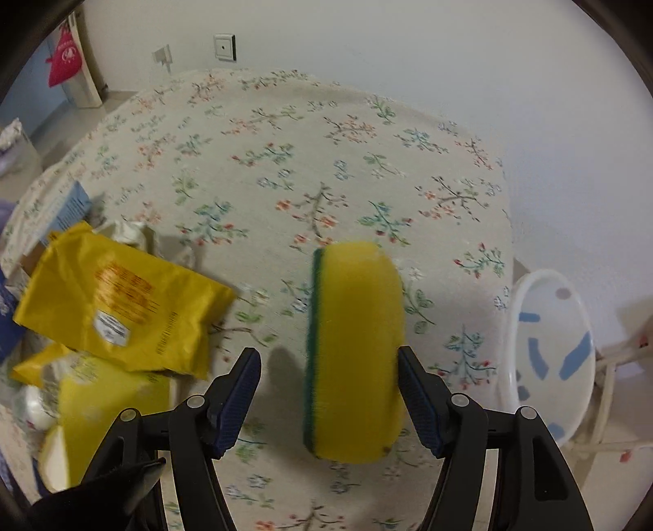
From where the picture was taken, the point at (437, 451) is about 6 cm away.
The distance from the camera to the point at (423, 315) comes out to 15 cm.
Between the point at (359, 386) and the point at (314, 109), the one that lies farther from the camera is the point at (314, 109).
